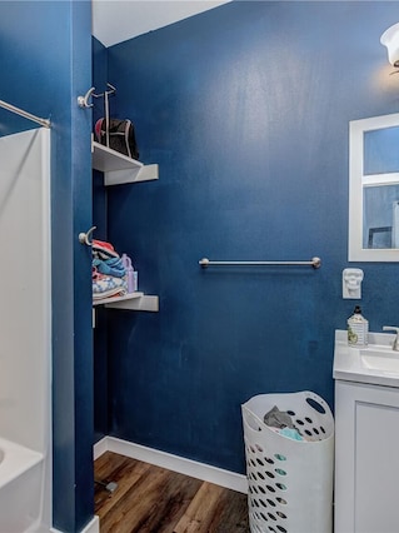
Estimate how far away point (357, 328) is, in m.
1.500
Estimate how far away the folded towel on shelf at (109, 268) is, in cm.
185.5
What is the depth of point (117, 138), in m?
1.918
